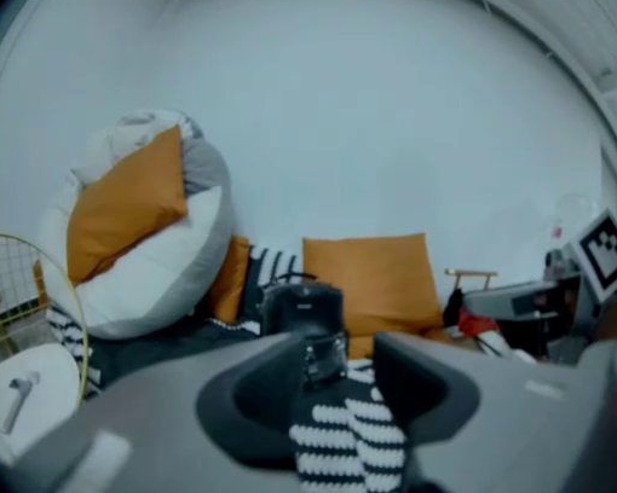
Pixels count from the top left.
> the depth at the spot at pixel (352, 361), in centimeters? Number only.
54.7
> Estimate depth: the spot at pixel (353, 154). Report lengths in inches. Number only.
27.1
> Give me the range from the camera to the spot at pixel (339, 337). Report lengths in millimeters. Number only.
499
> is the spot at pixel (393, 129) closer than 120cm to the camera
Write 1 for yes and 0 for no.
1
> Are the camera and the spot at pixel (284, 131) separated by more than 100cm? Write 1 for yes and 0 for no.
0
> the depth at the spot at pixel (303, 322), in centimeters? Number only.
48.2
